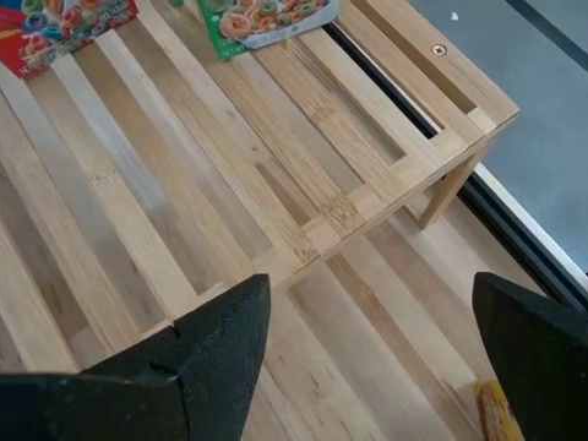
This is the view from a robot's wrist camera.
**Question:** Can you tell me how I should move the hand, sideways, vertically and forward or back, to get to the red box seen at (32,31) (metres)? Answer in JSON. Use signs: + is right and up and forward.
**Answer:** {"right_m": -0.162, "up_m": 0.075, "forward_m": 0.118}

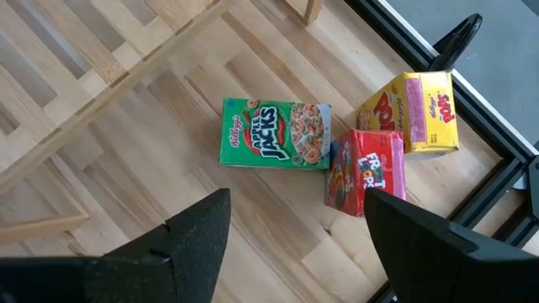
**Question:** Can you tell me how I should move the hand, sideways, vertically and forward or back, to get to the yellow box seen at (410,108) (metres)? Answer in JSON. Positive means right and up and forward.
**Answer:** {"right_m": 0.104, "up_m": 0.010, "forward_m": 0.131}

